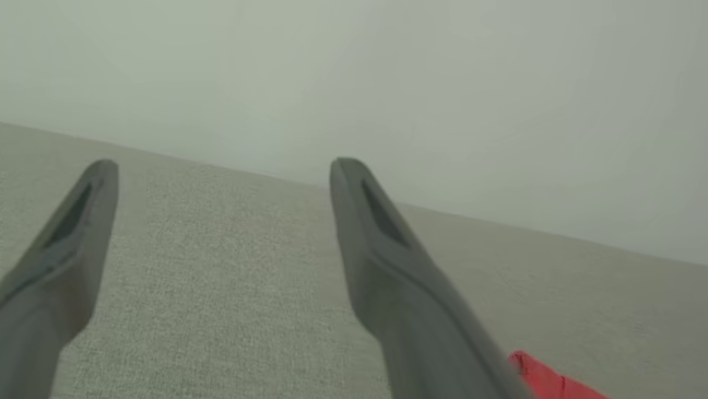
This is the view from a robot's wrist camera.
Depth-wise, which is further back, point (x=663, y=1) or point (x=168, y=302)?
Point (x=663, y=1), it's more distant.
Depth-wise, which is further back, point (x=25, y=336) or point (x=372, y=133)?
Point (x=372, y=133), it's more distant.
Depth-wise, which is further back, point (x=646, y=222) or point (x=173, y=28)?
Point (x=646, y=222), it's more distant.
